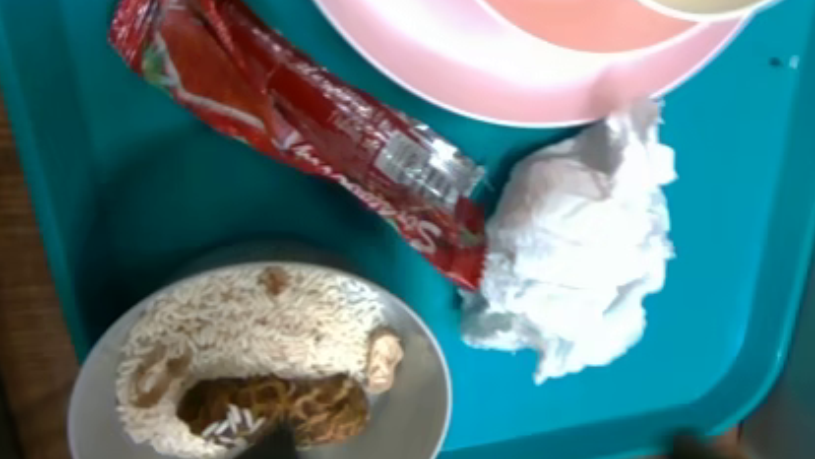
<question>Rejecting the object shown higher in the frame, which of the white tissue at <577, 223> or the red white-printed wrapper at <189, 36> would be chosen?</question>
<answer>The white tissue.</answer>
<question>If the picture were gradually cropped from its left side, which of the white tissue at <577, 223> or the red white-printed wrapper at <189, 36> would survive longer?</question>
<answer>The white tissue.</answer>
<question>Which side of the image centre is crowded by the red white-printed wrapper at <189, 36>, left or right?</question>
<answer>Left.</answer>
